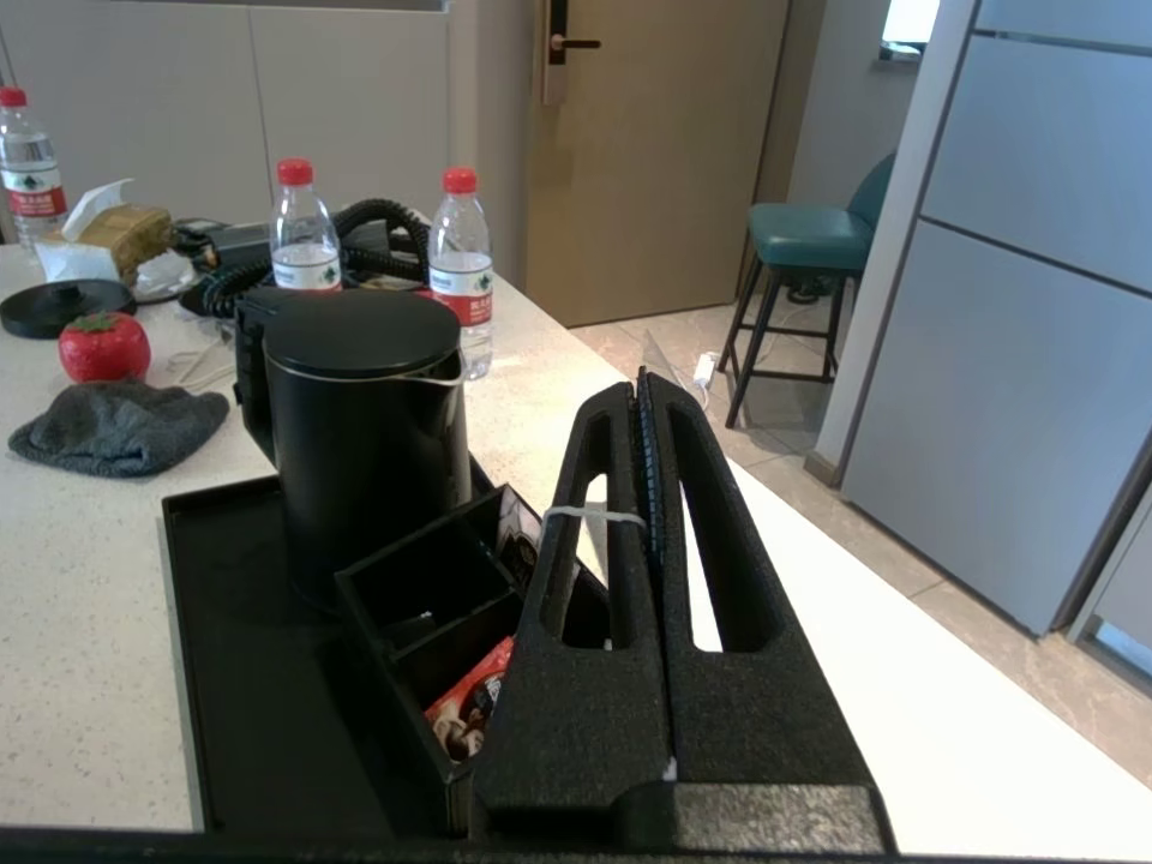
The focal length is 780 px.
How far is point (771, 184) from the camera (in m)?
3.046
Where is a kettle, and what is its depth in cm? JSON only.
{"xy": [365, 421], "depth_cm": 44.6}
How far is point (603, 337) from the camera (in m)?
2.874
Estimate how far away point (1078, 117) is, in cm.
129.8
